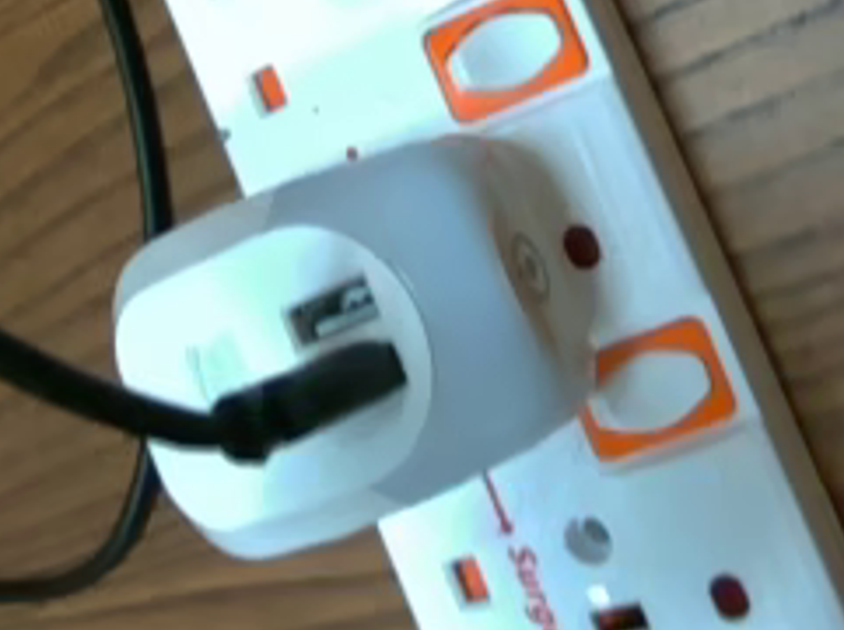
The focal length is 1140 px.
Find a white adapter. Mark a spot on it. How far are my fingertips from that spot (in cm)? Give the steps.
Where the fingertips would meet: at (361, 628), depth ≈ 9.5 cm
White adapter: at (393, 250), depth ≈ 14.4 cm
Forward = object depth - fingertip depth = 14.4 - 9.5 = 4.9 cm
Right of the fingertips ≈ 0.4 cm
Down from the fingertips ≈ -3.0 cm
Total distance = sqrt(forward^2 + right^2 + down^2) = sqrt(4.9^2 + 0.4^2 + (-3.0)^2) = 5.8 cm
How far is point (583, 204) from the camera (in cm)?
16.7
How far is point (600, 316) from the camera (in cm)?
16.7
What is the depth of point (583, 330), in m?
0.16
